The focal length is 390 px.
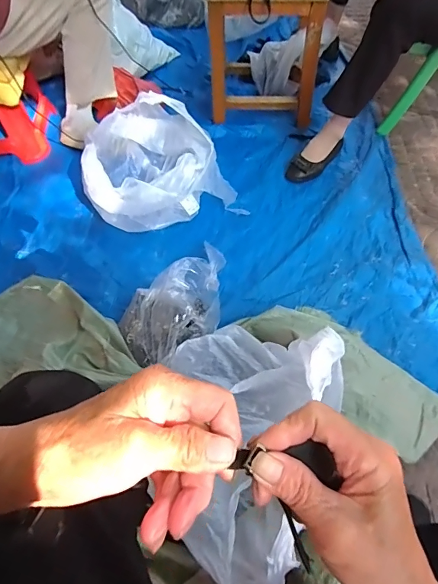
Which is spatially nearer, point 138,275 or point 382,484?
point 382,484

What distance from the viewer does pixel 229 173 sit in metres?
1.189

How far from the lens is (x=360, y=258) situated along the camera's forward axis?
1.003 metres

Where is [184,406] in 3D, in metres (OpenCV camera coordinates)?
(-0.019, 0.063, 0.217)

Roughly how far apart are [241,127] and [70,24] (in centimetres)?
55.3

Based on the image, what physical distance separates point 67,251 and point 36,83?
2.081 feet

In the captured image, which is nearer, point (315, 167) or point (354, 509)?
point (354, 509)

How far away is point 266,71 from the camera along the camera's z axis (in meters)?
1.241

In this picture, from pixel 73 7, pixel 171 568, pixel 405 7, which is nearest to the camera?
pixel 171 568

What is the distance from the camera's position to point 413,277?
3.120ft

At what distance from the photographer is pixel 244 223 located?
1.122m

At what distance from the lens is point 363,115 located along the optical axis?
1.293 meters

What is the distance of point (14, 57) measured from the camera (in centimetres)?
107.1

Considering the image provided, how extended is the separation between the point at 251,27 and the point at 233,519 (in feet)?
5.223

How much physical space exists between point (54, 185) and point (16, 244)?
0.767ft

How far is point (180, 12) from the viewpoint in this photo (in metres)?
1.550

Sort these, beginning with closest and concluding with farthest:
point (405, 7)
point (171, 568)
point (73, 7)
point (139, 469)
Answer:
point (139, 469), point (171, 568), point (405, 7), point (73, 7)

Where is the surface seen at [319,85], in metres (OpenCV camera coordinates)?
(0.368, -0.756, 1.430)

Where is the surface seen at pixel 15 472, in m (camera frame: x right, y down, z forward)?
(-0.098, 0.087, 0.193)

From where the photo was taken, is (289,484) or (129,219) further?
(129,219)

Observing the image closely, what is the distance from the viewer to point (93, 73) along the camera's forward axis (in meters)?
1.169

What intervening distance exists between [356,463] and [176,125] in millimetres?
1133

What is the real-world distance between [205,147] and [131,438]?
1014 millimetres
